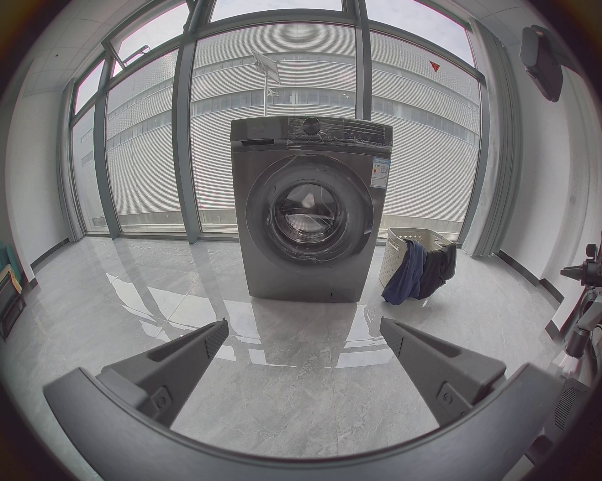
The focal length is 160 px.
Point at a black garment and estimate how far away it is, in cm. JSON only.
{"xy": [437, 269], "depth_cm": 69.9}
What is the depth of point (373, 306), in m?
0.80
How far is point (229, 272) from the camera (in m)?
1.05
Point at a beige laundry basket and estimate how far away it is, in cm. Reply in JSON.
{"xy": [431, 241], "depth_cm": 89.7}
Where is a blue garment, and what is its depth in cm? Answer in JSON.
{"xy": [402, 286], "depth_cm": 69.6}
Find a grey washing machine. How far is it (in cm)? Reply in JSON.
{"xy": [310, 179], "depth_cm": 56.4}
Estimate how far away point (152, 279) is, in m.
0.89
